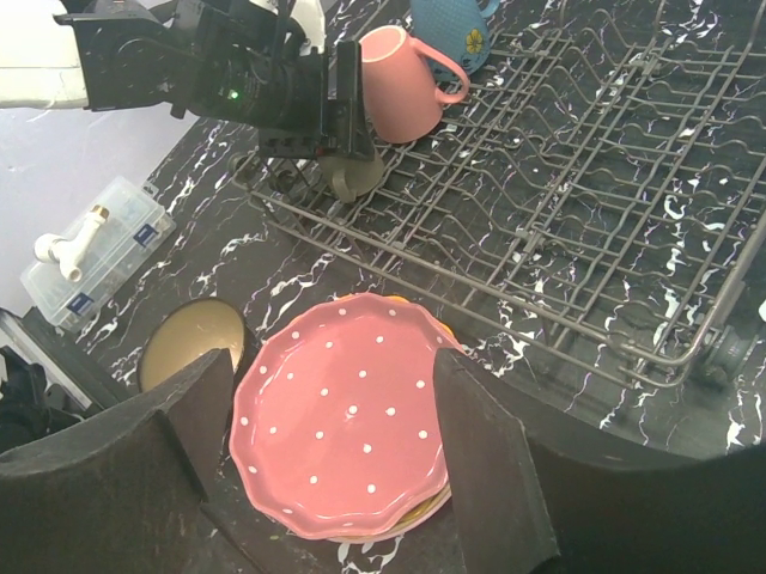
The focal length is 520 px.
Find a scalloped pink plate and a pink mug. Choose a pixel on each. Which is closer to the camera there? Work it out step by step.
Scalloped pink plate: at (335, 445), depth ≈ 39.7 cm
Pink mug: at (402, 96), depth ≈ 54.4 cm
Depths: 39.7 < 54.4
Answer: scalloped pink plate
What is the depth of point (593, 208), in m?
0.470
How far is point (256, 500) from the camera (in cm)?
38.2
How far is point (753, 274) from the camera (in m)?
0.389
